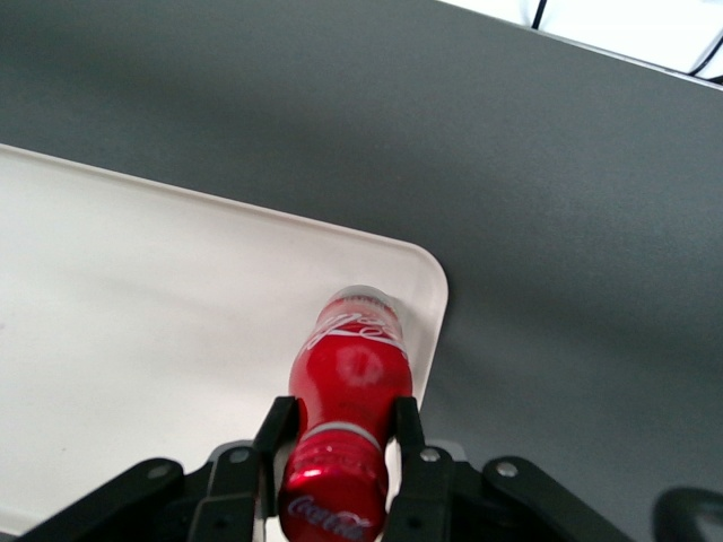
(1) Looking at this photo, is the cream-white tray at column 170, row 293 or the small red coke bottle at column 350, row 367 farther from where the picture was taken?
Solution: cream-white tray
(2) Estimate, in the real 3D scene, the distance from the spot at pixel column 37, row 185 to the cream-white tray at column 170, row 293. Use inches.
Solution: 5.0
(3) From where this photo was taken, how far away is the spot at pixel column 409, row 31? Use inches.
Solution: 12.1
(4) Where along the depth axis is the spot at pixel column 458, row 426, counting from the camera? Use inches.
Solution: 12.2
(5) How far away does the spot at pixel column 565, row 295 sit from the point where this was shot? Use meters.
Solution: 0.308
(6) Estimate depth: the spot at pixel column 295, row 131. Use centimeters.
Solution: 31.0
